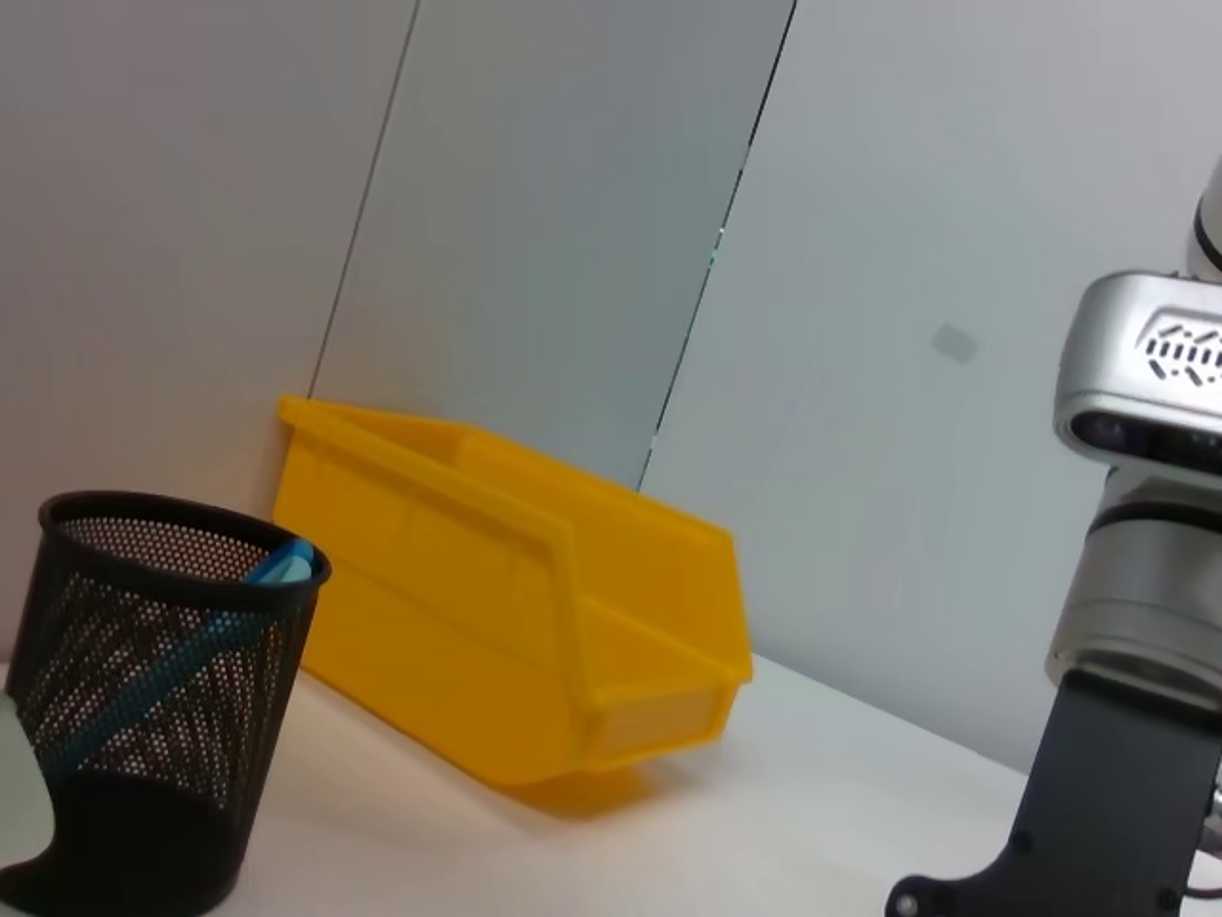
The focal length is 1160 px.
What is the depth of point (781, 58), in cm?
87.5
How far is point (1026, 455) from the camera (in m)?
0.802
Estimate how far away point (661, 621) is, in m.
0.571
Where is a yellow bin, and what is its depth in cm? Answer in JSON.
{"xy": [516, 621], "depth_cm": 46.9}
